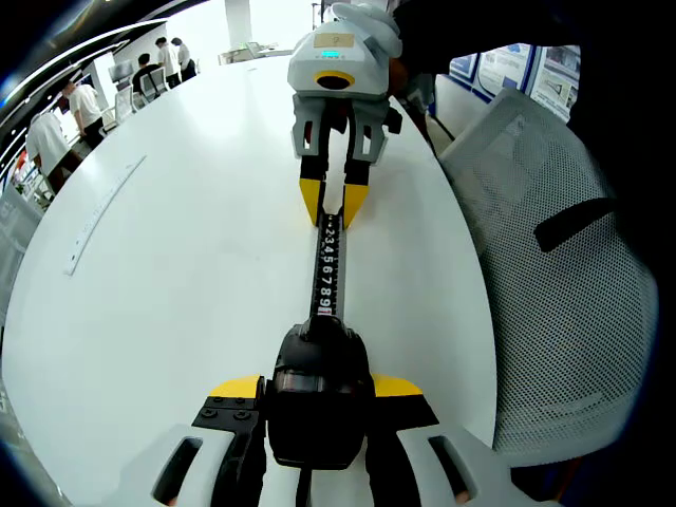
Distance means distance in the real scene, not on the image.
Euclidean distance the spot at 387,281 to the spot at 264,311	11.0 cm
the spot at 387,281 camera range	19.6 cm
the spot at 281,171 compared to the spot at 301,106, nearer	The spot at 301,106
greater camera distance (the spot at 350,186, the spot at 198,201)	The spot at 198,201
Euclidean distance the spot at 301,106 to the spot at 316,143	4.4 cm
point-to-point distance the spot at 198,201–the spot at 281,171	11.8 cm
